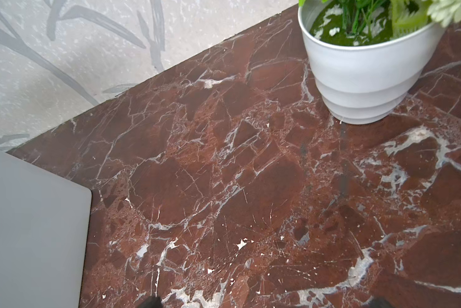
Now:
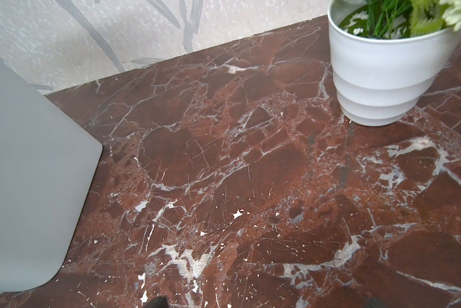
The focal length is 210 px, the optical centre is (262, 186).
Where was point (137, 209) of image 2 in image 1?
[139, 255]
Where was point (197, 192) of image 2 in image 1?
[197, 226]
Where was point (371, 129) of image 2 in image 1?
[364, 128]
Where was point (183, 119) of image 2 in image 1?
[167, 148]
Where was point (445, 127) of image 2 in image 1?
[440, 112]
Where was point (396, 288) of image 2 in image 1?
[417, 299]
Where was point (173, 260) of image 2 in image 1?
[185, 304]
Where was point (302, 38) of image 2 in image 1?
[275, 36]
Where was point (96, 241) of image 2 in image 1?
[104, 296]
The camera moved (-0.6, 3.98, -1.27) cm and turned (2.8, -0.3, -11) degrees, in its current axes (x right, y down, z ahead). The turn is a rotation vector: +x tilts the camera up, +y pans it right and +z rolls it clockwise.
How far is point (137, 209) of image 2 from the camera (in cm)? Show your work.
Same point in image 1: (139, 255)
Lens distortion: small, but non-square pixels can throw off triangulation
Estimated depth ≈ 31.2 cm
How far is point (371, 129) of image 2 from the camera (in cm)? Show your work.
Same point in image 1: (364, 128)
Lens distortion: small
With the camera's turn undone = (364, 128) rotated by (-2.8, 0.3, 11) degrees = (373, 159)
Parallax in y = 159 − 129 = 30 px
Pixels from centre = 159 − 186 = -27 px
Depth = (focal length × move down − pixels from centre × move ahead) / parallax = (210 × 3.98 − (-27) × (-1.27)) / 30 = (835.8 − 34.29) / 30 = 801.51 / 30 = 26.7 cm
